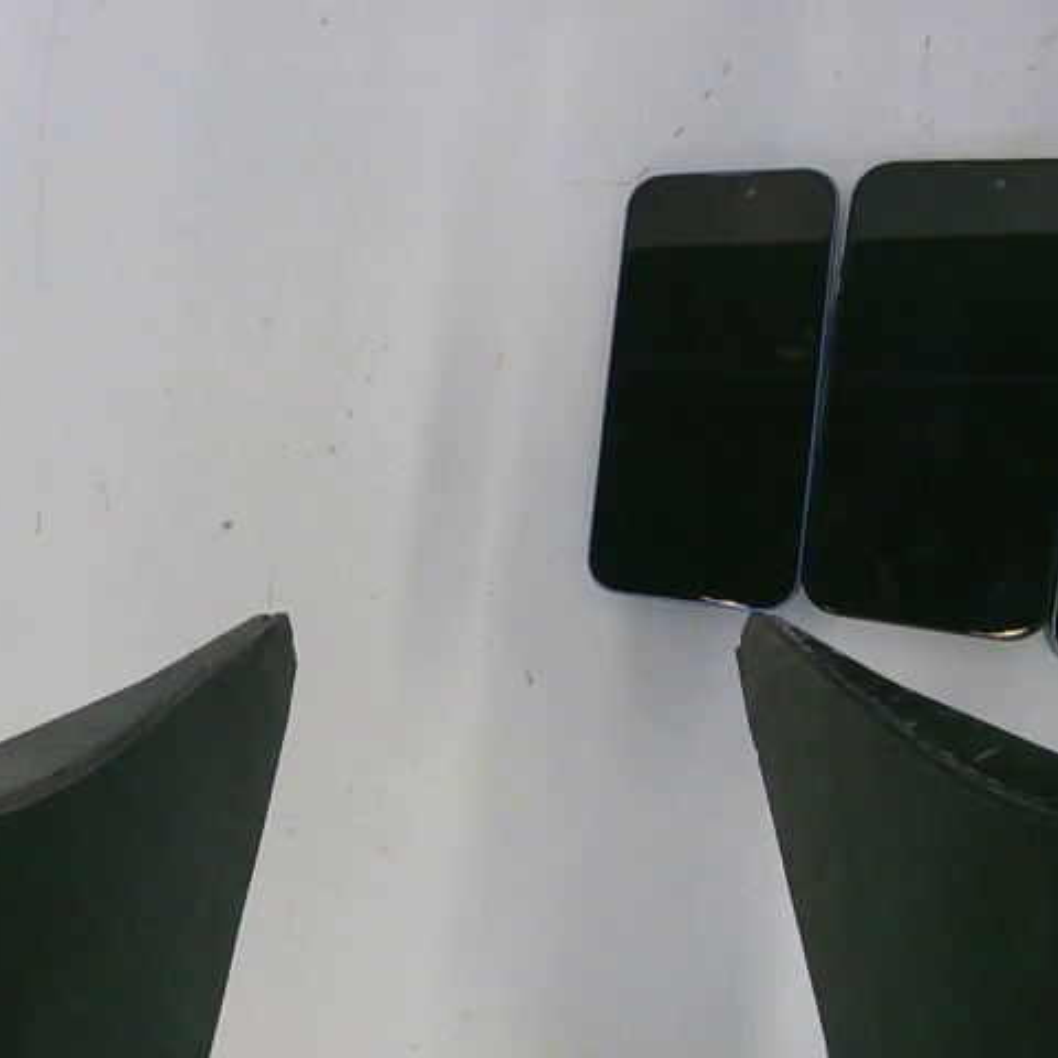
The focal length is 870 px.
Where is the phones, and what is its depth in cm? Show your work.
Position in the image: (953, 397)
Edges: (922, 626), (985, 161)
Span in pixels = sqrt((985 - 922)^2 + (626 - 161)^2) = 469 px
True span ≈ 14.6 cm
Depth = focal length * true span / span in pixels = 870 * 14.6 / 469 = 27.1 cm
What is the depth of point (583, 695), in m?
0.301
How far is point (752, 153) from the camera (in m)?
0.296
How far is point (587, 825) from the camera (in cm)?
29.7
